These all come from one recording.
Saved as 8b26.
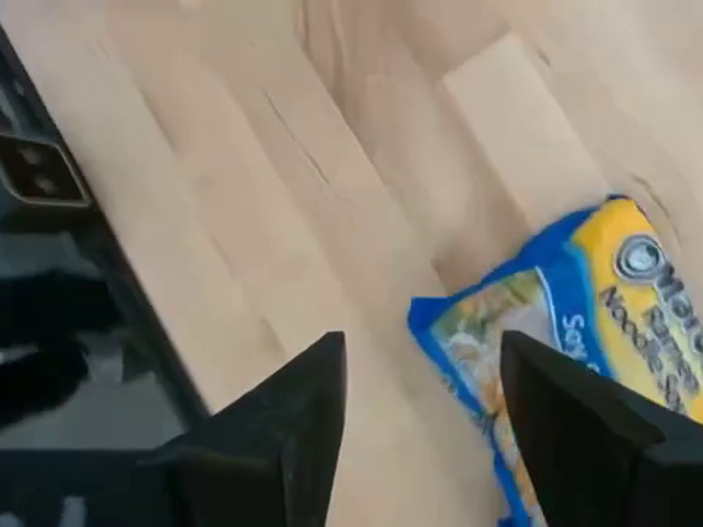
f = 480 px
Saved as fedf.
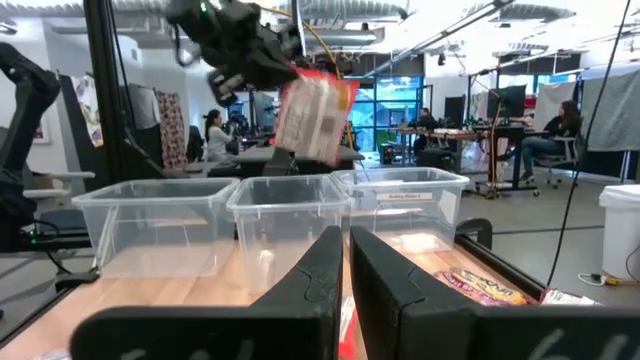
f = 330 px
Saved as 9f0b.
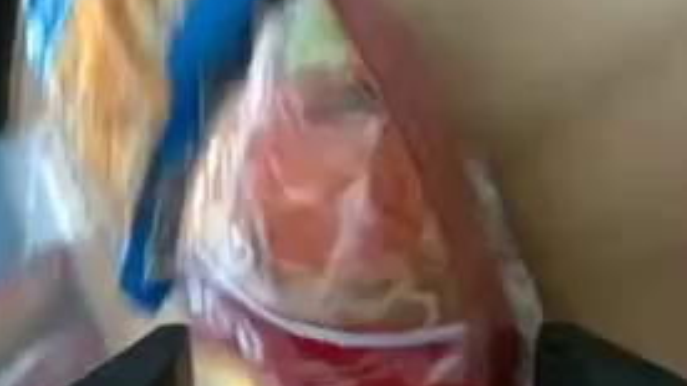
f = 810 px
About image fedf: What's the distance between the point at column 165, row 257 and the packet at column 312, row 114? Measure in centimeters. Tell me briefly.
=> Roughly 35.2 cm.
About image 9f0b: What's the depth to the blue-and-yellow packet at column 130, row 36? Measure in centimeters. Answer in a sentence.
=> That's 18.2 cm.
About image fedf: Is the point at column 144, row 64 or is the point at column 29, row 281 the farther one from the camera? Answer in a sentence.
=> The more distant is the point at column 144, row 64.
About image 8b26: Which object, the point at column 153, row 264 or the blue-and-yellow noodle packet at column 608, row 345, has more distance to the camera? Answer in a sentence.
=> The point at column 153, row 264 is the farther one.
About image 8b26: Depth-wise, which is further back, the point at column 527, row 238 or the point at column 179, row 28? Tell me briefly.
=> Farther: the point at column 179, row 28
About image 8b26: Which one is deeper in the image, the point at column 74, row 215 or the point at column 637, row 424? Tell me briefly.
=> Looks like the point at column 74, row 215.
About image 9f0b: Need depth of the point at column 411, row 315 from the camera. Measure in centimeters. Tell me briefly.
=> Around 11.0 cm.
